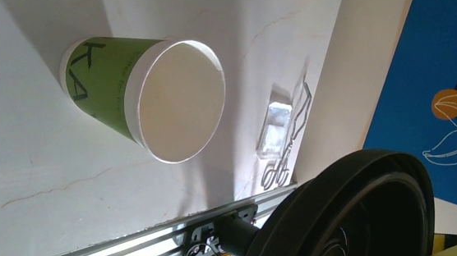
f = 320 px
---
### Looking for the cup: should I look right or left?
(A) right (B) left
B

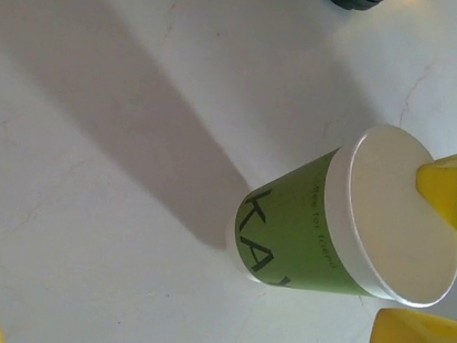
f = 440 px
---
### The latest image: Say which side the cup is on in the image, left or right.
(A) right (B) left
A

